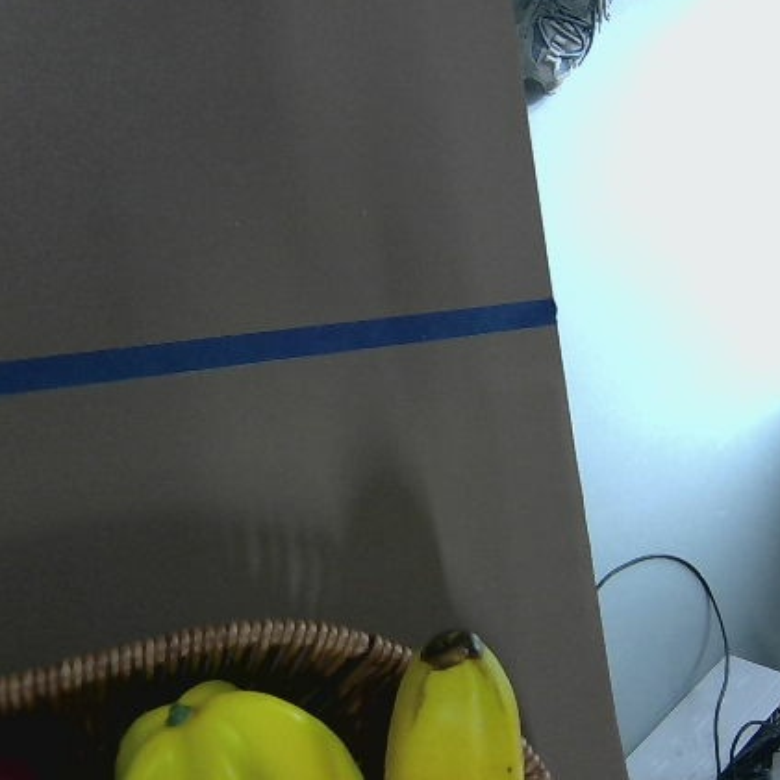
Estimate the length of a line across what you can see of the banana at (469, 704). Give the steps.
True size ≈ 3.2 cm
Edge pixels: (393, 704), (515, 704)
Size in pixels = 515 − 393 = 122 px
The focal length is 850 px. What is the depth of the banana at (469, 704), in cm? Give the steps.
Depth = focal length × true size / size in pixels = 850 × 3.2 / 122 = 22.3 cm
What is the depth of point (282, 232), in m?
0.291
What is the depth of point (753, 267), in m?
1.261
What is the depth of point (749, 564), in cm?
120.7
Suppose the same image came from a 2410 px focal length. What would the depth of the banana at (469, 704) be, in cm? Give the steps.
Depth = focal length × true size / size in pixels = 2410 × 3.2 / 122 = 63.2 cm
